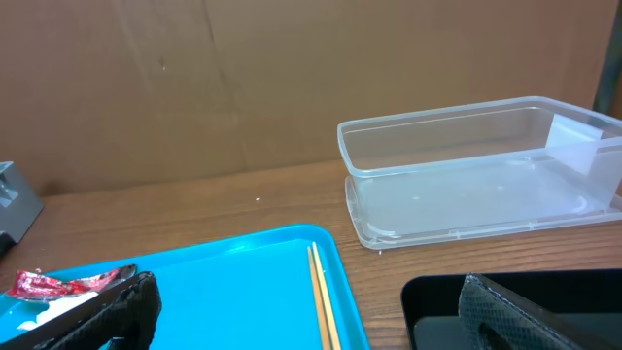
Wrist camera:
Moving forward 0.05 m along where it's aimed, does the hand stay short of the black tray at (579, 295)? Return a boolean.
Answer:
True
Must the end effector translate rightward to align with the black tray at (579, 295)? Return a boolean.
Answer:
True
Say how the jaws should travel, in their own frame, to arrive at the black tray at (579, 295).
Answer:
Right: 0.222 m, down: 0.126 m and forward: 0.122 m
